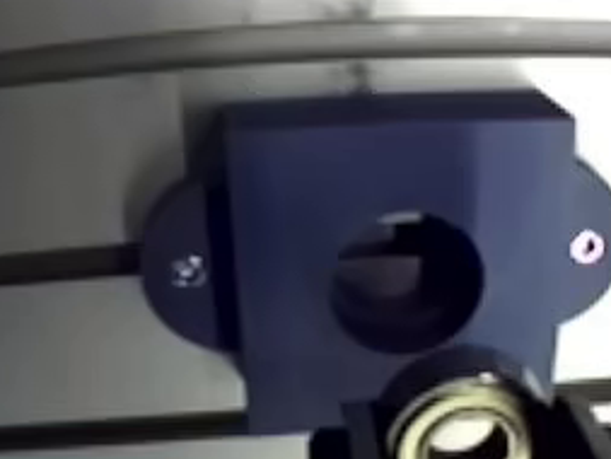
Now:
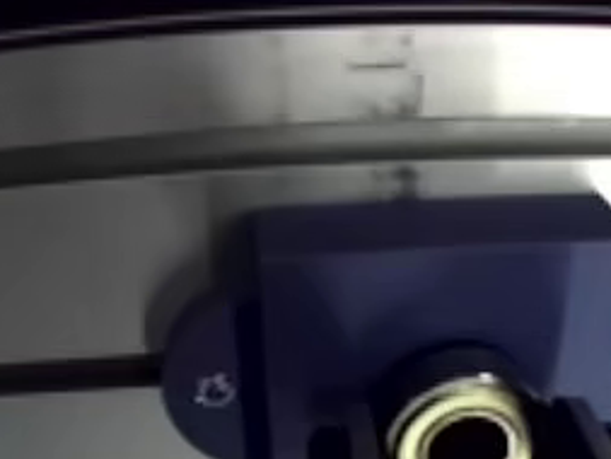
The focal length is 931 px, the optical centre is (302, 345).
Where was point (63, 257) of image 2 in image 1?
[50, 152]
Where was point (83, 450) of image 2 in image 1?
[66, 341]
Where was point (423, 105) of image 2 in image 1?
[375, 8]
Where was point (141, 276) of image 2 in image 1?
[120, 169]
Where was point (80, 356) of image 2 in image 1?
[65, 247]
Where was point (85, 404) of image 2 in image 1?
[69, 295]
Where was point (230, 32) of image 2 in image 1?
out of view
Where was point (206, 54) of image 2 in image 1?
out of view
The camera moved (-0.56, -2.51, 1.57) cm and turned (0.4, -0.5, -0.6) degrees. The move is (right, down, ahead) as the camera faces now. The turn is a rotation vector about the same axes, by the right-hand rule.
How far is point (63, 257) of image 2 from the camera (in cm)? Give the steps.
Same point in image 1: (50, 152)
Lens distortion: too large to triangulate
Depth by eye ≈ 19.0 cm
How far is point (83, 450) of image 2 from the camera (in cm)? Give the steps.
Same point in image 1: (66, 341)
Lens distortion: too large to triangulate
Depth by eye ≈ 21.5 cm
